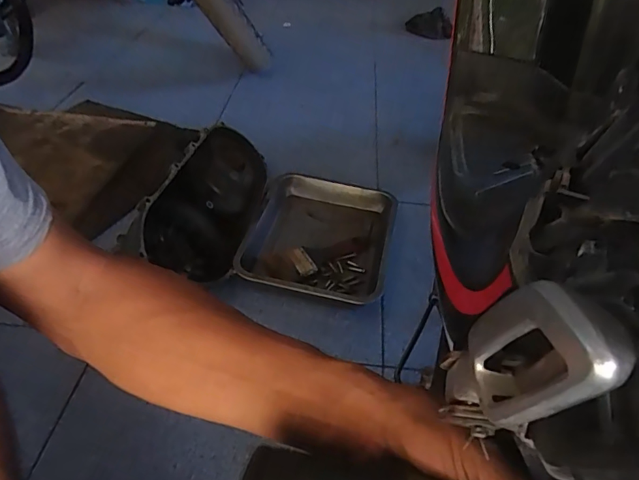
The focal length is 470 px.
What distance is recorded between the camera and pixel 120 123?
114.6 centimetres

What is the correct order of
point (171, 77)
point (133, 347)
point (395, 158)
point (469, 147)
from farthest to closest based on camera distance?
point (171, 77) > point (395, 158) > point (469, 147) > point (133, 347)

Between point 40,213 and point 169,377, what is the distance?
0.130m

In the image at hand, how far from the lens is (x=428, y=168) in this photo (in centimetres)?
111.8

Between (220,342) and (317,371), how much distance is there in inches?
2.67

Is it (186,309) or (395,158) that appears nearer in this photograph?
(186,309)

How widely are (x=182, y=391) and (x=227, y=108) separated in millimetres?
1642

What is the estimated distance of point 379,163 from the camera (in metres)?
1.258

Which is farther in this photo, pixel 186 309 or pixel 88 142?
pixel 88 142

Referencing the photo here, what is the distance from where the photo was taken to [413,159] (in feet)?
3.892

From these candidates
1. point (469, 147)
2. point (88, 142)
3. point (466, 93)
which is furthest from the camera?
point (88, 142)

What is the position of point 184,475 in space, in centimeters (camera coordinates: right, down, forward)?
(-15.6, 27.3, 53.9)

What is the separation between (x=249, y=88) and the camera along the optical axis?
1.775m

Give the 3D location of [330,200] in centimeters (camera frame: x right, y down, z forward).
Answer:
(2.4, -8.3, 97.3)

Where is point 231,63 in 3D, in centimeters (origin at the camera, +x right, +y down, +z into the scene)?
(-33.7, -68.0, 178.8)

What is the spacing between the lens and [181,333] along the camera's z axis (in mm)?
310

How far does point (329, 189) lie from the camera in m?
0.971

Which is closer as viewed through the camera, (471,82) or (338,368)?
(338,368)

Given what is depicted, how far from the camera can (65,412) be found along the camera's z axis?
22.92 inches

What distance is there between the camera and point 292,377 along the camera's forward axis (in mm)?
290

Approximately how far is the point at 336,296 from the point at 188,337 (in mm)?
430

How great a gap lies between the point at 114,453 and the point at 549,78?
2.414 feet

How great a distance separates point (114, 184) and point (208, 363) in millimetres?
789
